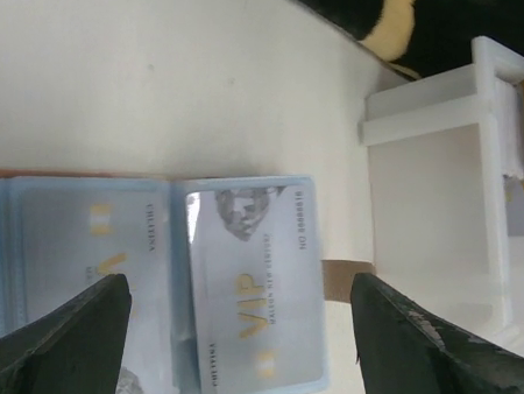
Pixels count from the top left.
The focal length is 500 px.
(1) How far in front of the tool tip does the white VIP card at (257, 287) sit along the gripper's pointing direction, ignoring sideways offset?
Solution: Approximately 32 millimeters.
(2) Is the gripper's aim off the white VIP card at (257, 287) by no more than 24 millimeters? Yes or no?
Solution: No.
